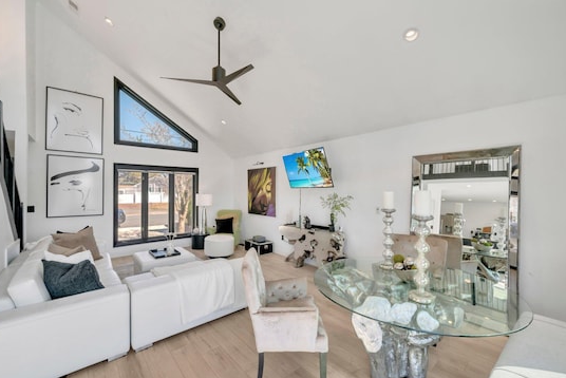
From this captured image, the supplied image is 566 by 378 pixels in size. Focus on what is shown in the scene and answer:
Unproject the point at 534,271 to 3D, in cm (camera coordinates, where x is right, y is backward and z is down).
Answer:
(266, -250, 88)

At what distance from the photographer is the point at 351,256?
4.23 metres

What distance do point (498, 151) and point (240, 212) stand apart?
5.34m

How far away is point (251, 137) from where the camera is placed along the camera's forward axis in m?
5.53

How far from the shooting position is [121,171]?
18.0ft

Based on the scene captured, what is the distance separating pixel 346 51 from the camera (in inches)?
108

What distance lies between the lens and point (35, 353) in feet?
5.64

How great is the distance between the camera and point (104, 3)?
11.8 feet

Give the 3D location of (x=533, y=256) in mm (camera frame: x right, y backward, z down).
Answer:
(2650, -2504, 709)

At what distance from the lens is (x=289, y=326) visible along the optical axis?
1705 mm

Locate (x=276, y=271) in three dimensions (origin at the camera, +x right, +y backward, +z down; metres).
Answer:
(-0.11, -4.38, 1.49)

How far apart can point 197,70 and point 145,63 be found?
1347 mm

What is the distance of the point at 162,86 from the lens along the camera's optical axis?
5.09 meters

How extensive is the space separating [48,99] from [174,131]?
7.41 feet

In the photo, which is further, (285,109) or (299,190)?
(299,190)

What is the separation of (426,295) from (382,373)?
67 cm

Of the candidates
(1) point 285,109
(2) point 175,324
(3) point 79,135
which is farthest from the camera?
(3) point 79,135

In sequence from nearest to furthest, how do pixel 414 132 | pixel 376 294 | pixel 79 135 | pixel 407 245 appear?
pixel 376 294 < pixel 407 245 < pixel 414 132 < pixel 79 135

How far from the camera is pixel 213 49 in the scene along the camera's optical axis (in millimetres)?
3469

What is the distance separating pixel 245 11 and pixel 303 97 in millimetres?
1364

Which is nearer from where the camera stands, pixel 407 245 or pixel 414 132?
pixel 407 245

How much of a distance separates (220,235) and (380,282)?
3.87 metres

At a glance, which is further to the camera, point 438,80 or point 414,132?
point 414,132
